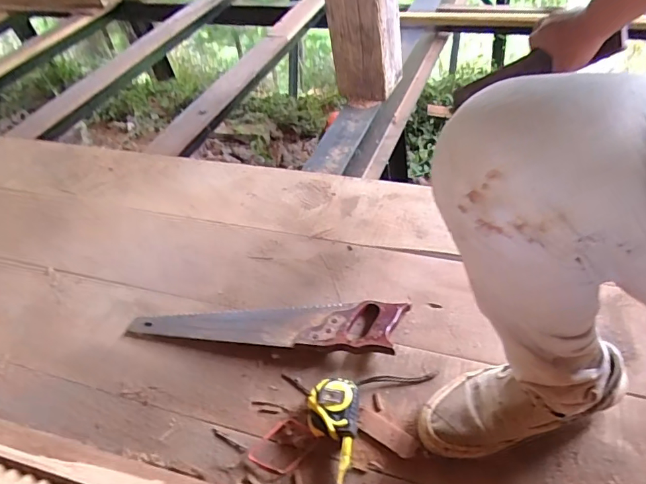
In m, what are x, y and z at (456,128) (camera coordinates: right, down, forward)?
(0.101, -0.085, 0.340)

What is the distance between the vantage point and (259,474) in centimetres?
63.7

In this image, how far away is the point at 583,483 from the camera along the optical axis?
550 mm

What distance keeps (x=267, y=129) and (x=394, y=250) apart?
7.095ft

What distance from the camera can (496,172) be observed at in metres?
0.308

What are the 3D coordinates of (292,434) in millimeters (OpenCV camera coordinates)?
(-40, 269, 659)

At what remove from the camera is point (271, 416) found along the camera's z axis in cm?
69.2

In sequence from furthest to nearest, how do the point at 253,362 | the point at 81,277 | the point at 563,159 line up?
the point at 81,277 → the point at 253,362 → the point at 563,159

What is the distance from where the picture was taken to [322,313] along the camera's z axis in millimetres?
776

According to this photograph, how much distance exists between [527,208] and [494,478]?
42.3 centimetres

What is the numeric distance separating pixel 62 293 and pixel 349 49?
89.4 cm

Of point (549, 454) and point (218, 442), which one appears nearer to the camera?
point (549, 454)

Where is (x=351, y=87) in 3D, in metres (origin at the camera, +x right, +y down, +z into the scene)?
(0.091, -0.458, 1.376)

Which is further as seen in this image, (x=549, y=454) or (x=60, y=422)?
(x=60, y=422)

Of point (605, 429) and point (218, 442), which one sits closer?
point (605, 429)

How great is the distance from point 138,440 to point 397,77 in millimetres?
1060

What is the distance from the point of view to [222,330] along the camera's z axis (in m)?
0.796

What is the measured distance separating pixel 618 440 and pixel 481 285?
0.361 m

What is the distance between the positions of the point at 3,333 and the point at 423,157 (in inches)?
84.41

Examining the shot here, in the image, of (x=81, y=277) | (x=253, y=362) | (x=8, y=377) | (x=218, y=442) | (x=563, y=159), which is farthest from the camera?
(x=81, y=277)

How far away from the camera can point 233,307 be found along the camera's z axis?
0.842 metres

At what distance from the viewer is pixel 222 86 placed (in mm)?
1481

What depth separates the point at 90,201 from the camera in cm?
116.3
